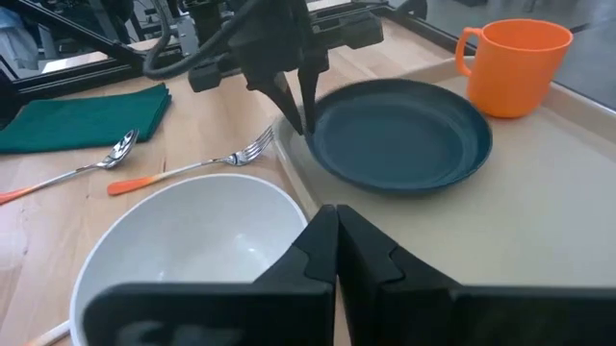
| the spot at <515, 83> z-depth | 13.5 in. |
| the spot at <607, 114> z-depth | 13.3 in. |
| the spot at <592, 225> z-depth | 10.7 in. |
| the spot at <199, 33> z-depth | 22.8 in. |
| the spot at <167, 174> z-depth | 14.4 in. |
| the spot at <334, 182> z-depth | 13.2 in. |
